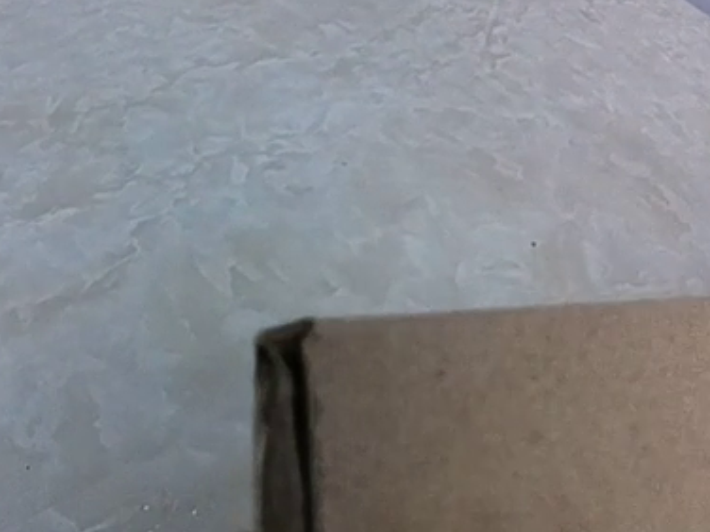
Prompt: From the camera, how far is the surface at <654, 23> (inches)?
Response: 19.4

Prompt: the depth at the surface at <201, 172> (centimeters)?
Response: 27.8

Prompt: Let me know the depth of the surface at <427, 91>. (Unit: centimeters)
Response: 34.9

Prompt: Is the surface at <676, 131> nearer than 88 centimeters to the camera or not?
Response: Yes.

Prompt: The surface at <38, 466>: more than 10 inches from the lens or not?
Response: No.

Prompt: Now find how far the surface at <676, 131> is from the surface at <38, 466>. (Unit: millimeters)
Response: 385

